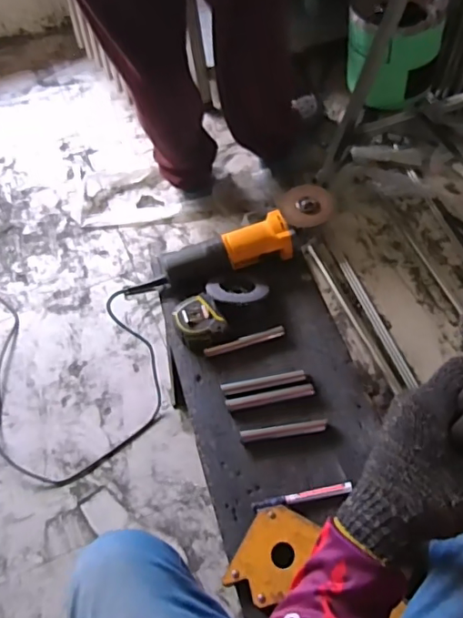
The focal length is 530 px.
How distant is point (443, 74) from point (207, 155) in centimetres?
74.2

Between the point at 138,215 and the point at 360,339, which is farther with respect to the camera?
the point at 138,215

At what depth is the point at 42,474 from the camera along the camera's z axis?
1.135 m

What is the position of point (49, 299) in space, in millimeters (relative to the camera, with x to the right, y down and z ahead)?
(-456, -24, 1379)

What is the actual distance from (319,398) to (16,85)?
64.82 inches

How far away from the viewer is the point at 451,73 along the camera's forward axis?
4.913 feet

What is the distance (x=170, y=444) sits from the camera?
1.141 meters

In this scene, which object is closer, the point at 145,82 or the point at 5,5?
the point at 145,82

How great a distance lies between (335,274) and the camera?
1324 mm

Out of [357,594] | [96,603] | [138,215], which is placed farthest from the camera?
[138,215]

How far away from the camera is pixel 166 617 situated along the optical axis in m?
0.531

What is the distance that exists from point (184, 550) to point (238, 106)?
0.958 m

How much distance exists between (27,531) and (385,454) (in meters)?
0.934

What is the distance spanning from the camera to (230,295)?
814 millimetres

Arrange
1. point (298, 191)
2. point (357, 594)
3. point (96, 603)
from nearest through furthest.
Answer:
point (357, 594)
point (96, 603)
point (298, 191)

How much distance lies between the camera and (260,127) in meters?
1.298

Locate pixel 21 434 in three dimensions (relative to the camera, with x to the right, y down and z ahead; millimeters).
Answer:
(-457, 274, 1198)

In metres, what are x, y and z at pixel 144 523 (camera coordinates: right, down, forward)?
(-0.170, 0.425, 1.069)

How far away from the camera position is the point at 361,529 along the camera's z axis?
0.357m

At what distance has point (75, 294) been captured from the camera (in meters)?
1.380

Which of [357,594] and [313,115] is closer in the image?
[357,594]

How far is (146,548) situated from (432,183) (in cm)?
121.9

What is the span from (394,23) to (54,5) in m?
1.379
